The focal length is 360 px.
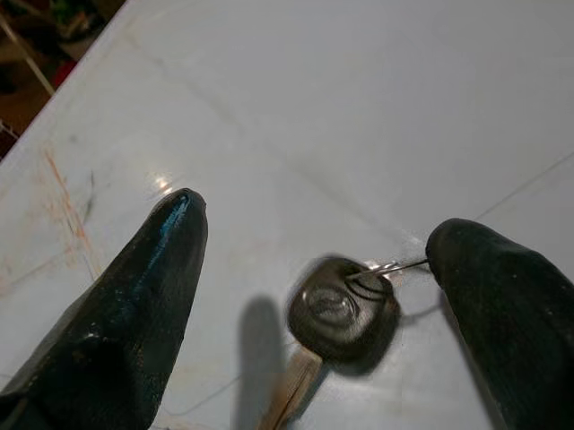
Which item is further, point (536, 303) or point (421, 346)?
point (421, 346)

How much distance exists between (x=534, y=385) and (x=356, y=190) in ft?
0.330

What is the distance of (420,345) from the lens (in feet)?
0.370

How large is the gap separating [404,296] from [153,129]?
185 mm

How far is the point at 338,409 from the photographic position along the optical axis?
0.360ft

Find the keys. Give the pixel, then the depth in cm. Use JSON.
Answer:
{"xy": [343, 315], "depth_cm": 11.9}

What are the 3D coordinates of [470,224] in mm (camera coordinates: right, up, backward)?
(47, -3, -92)

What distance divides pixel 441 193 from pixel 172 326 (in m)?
0.112

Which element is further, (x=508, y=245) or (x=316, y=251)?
(x=316, y=251)

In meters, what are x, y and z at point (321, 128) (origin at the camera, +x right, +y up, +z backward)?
(0.018, 0.042, -0.185)

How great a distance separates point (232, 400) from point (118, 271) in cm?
7.6

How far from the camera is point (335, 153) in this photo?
0.172 m

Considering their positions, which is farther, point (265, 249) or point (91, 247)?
point (91, 247)

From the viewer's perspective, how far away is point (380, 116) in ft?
0.582

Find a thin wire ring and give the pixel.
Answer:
(395, 268)

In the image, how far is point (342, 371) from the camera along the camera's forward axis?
115 mm

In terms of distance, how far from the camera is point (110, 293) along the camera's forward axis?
6.4cm

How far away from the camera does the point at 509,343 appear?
0.230 feet

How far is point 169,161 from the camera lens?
0.681 ft
